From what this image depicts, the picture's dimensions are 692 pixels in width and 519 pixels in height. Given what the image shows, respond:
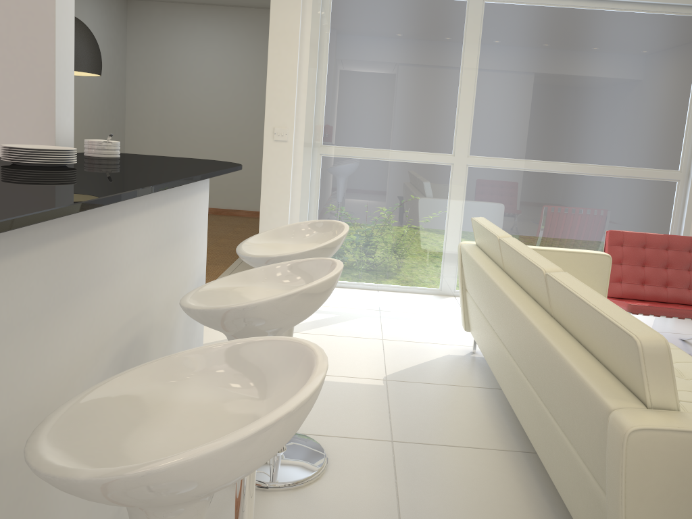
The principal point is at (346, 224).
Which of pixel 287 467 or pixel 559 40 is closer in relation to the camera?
pixel 287 467

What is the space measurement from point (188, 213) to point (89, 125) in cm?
677

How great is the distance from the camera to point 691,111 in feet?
16.9

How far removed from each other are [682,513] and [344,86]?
14.1ft

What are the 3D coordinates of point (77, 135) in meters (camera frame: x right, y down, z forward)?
(-3.51, -1.16, 7.81)

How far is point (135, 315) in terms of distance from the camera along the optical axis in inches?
67.3

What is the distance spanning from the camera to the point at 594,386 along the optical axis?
1.64 m

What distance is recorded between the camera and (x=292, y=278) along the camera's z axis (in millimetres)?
1825

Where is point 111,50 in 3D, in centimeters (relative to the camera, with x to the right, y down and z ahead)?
(-339, -252, 866)

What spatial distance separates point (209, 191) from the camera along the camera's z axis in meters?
9.46

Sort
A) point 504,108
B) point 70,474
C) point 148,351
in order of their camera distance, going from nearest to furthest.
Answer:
point 70,474, point 148,351, point 504,108

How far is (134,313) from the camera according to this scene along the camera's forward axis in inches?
66.9

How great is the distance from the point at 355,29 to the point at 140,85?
5.27 m

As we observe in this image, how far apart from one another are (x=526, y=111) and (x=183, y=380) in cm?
468

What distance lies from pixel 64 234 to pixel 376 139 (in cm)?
417

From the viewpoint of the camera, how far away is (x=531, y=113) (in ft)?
17.1

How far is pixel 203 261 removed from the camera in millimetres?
2441

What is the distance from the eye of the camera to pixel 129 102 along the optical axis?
930 centimetres

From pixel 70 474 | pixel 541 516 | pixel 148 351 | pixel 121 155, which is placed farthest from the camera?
pixel 121 155

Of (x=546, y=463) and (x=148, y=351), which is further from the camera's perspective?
(x=546, y=463)

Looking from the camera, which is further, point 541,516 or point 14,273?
point 541,516

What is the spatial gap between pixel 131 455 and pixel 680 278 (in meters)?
4.47

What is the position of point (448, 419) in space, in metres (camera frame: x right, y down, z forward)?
(0.51, 0.98, 2.99)
